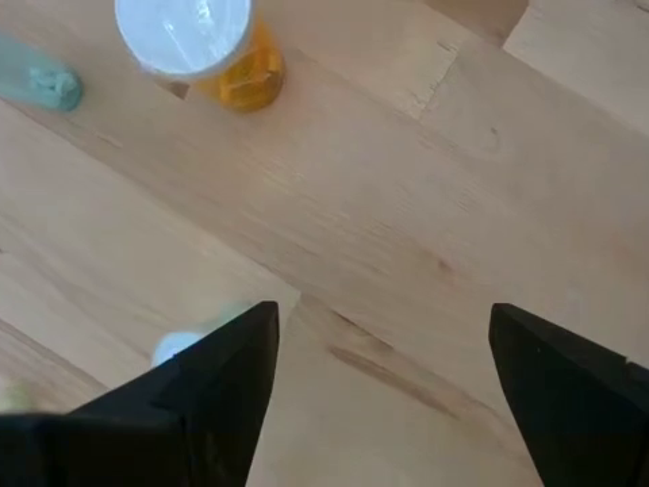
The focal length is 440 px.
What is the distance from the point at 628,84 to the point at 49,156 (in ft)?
0.897

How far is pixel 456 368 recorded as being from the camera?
20.2 cm

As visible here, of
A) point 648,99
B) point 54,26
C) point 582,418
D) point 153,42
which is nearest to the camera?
point 582,418

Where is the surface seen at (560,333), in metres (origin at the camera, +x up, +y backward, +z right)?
(-0.018, -0.084, 0.047)

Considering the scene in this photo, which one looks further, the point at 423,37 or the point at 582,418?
the point at 423,37

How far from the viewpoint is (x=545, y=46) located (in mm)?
190

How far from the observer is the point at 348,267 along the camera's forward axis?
0.206m

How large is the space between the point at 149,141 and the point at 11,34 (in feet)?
0.285

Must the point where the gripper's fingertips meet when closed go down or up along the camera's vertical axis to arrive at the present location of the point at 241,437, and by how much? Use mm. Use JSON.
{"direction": "down", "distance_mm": 17}

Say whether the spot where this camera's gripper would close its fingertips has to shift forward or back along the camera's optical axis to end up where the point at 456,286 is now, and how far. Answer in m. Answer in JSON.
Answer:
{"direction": "forward", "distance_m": 0.091}

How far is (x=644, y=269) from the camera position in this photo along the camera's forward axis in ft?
0.618

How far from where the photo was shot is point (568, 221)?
0.192m

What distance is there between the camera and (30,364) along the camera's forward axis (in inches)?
9.00

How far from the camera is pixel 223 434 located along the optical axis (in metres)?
0.073

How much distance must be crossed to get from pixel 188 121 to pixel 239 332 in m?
0.154

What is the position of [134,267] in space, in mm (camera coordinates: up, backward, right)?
(-12, -219, -92)

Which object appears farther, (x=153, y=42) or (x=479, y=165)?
(x=479, y=165)

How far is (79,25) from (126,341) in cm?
15.5

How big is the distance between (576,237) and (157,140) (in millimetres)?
201

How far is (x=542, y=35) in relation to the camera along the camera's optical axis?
7.46 inches

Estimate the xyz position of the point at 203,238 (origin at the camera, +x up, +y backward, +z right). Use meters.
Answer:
(0.002, -0.214, -0.058)

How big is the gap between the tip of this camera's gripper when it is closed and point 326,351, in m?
0.107

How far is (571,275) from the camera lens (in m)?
0.193

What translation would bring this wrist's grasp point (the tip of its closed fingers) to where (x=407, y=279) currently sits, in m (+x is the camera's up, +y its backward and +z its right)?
(0.002, -0.094, 0.022)

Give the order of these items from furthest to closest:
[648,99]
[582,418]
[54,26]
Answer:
[54,26], [648,99], [582,418]

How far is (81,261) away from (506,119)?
0.702ft

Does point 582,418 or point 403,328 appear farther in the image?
point 403,328
